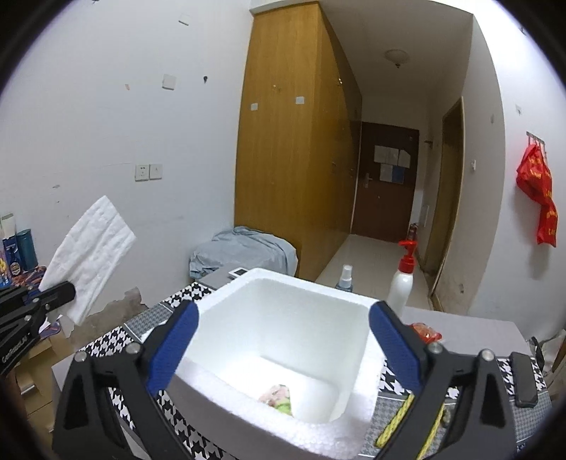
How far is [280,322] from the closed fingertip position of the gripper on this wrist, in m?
0.149

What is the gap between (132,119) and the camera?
0.741 m

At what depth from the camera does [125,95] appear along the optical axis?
25.70 inches

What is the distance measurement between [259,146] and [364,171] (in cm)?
259.5

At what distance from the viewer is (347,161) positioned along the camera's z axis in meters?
2.530

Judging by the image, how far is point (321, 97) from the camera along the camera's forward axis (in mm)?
1303

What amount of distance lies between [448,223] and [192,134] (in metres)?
2.719

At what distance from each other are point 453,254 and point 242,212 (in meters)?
1.855

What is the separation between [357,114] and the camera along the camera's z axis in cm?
279.0

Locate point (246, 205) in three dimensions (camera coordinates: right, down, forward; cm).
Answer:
(-27.9, -26.9, 163.1)

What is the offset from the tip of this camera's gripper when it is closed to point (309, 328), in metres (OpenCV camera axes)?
(0.031, 0.068, 0.115)

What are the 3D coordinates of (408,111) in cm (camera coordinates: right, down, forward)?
(215.5, -221.3, 277.1)

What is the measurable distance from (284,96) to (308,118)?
10.38 inches

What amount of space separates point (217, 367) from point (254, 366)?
0.084 metres

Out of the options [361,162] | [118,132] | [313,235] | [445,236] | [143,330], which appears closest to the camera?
[143,330]

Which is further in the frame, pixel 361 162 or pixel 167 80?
pixel 361 162

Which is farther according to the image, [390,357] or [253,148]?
[253,148]

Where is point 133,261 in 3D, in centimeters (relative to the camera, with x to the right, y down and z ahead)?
(-79.9, 11.0, 95.2)

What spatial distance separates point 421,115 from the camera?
2676 millimetres

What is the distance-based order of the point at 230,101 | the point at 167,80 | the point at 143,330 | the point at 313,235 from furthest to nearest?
the point at 313,235 > the point at 230,101 > the point at 167,80 > the point at 143,330

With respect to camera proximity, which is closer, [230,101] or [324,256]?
[230,101]

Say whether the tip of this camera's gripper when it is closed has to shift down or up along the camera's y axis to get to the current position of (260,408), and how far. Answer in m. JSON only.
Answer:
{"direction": "down", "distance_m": 0.059}

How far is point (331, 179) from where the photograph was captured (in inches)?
77.35

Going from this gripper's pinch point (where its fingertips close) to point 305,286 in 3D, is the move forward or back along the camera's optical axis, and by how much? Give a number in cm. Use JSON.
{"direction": "forward", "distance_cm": 11.4}

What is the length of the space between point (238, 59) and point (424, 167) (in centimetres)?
322.7

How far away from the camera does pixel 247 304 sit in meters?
0.246

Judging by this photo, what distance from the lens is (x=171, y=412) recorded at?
0.628 ft
